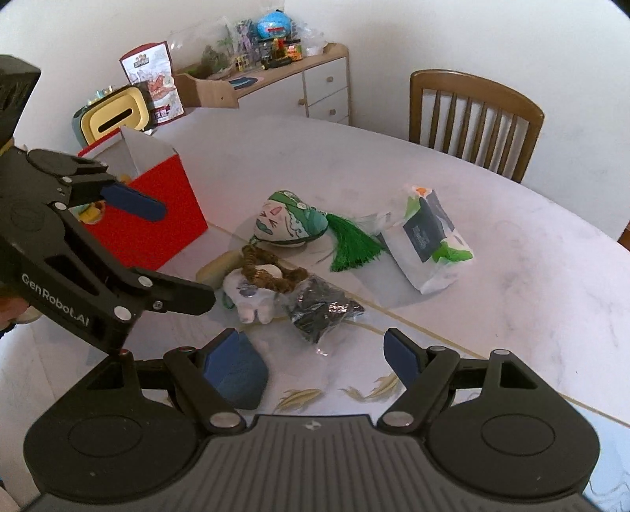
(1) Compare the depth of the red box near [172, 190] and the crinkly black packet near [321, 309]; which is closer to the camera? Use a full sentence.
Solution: The red box near [172, 190] and the crinkly black packet near [321, 309] differ in depth, and the closer of them is the crinkly black packet.
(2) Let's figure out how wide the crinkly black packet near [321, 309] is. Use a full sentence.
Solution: To fit around the crinkly black packet near [321, 309], the fingers should spread 4.8 cm.
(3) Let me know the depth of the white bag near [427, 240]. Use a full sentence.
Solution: The range from the camera to the white bag near [427, 240] is 24.4 cm.
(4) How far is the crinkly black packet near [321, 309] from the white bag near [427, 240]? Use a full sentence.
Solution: The 3D distance between the crinkly black packet near [321, 309] and the white bag near [427, 240] comes to 11.2 cm.
